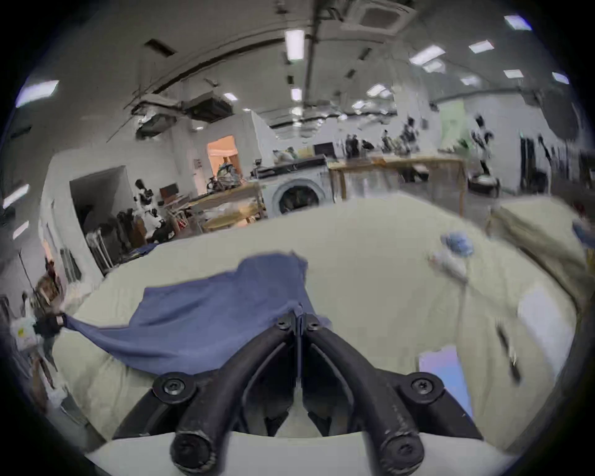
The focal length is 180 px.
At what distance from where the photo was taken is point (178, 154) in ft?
15.818

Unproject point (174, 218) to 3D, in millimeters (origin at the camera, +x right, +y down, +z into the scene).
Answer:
(-3082, -505, 3693)

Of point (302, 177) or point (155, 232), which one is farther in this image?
point (155, 232)

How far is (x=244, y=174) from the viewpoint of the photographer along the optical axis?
5.955 m

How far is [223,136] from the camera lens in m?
5.351

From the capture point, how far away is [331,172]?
1402mm

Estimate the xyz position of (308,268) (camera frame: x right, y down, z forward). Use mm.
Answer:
(31, 85, 493)

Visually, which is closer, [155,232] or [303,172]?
[303,172]

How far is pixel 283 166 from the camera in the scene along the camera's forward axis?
1.359 m

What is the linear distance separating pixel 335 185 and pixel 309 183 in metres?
0.245

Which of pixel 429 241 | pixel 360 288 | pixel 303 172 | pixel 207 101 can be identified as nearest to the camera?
pixel 360 288

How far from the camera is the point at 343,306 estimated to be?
13.41 inches

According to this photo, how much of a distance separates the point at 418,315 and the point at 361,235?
369 millimetres

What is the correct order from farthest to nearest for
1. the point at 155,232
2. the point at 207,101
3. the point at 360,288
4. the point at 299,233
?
the point at 207,101 > the point at 155,232 > the point at 299,233 > the point at 360,288

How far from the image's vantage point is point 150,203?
2971 mm

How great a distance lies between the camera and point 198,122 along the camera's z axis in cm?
498.4

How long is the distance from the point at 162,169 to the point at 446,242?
6.783 metres

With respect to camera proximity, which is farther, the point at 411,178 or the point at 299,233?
the point at 411,178

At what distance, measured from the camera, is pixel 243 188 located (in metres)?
1.507

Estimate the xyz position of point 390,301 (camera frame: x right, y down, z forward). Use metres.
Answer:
(0.191, 0.128, 0.314)

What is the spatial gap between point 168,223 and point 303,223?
390.1 cm

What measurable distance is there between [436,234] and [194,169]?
265.50 inches

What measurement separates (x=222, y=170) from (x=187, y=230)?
9.566ft
